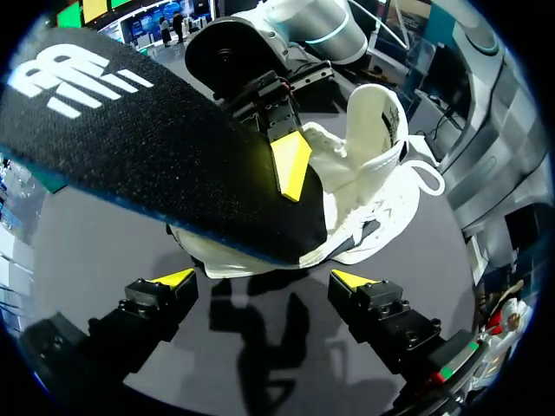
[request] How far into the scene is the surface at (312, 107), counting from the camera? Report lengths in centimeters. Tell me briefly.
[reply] Relative to the camera, the surface at (312, 107) sits at a depth of 33.6 cm.
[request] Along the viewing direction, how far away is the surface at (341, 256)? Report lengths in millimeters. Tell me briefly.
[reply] The range from the camera to the surface at (341, 256) is 180 mm.
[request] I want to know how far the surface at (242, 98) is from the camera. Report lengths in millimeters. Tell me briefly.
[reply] The distance from the camera to the surface at (242, 98) is 137 mm.
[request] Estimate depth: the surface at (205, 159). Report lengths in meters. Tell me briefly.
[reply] Seen from the camera, the surface at (205, 159) lies at a depth of 0.068 m.
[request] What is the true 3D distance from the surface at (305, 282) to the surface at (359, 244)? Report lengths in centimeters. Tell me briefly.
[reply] The surface at (359, 244) lies at a distance from the surface at (305, 282) of about 6.8 cm.
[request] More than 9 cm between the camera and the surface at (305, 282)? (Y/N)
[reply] Y
